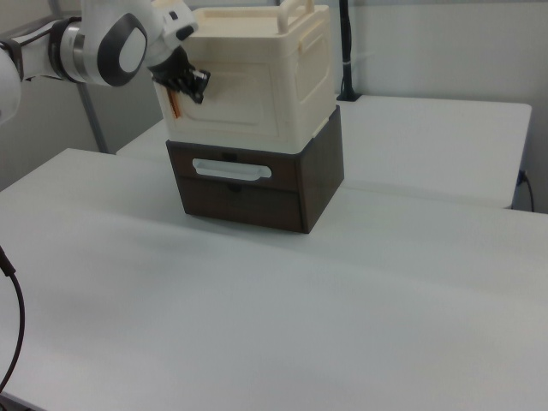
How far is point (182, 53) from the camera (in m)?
0.963
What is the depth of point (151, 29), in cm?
86.6
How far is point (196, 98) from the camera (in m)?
1.081
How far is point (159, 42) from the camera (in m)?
0.889
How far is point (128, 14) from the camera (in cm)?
80.8
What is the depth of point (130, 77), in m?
0.834
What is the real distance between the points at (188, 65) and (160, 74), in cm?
5.7
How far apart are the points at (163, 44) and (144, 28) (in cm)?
5.7
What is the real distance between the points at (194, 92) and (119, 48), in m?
0.278
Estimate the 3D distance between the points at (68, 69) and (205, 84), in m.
0.267
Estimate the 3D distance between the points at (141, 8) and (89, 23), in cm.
8.9
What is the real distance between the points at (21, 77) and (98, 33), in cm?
16.8
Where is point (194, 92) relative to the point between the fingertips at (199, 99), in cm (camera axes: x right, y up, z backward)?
-0.3, 0.4, 4.9
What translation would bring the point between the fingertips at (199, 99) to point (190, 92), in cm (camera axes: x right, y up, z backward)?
-1.2, 0.5, 5.1
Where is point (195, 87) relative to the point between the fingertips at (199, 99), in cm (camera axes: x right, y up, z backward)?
-0.1, 1.3, 5.4
